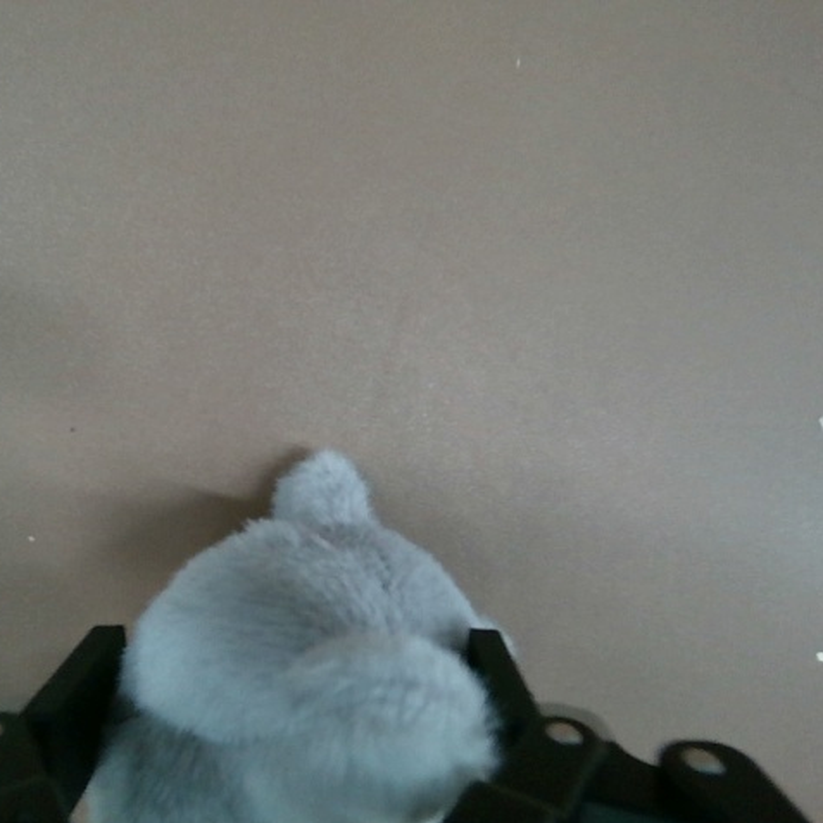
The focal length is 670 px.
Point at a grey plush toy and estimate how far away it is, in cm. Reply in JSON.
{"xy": [307, 663], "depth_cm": 11.9}
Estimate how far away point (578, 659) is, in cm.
20.5
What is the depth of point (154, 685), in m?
0.125
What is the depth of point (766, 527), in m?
0.220
